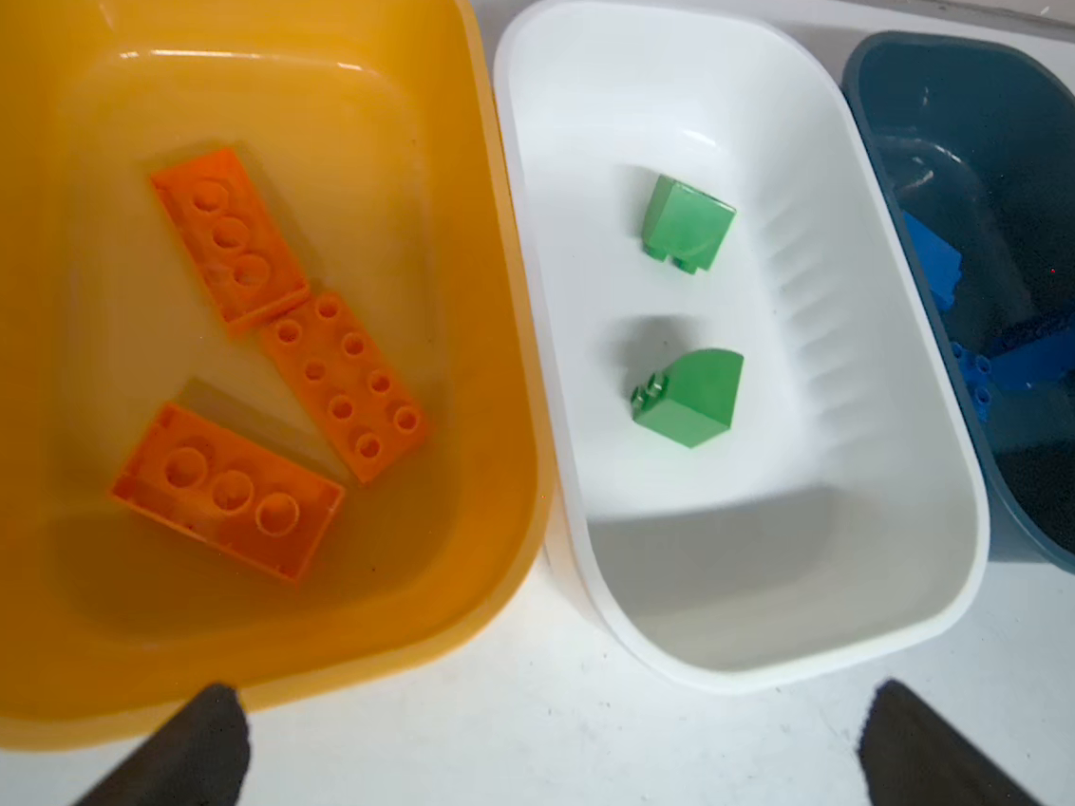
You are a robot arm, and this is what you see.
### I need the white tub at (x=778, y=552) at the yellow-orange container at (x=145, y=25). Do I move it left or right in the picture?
left

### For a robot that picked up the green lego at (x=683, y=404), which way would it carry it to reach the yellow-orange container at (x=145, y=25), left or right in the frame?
left

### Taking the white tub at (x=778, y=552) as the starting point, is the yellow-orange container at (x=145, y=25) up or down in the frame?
up

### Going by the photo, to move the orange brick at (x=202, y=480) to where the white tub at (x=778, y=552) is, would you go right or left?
right

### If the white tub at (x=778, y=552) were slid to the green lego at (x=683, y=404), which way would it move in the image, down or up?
up

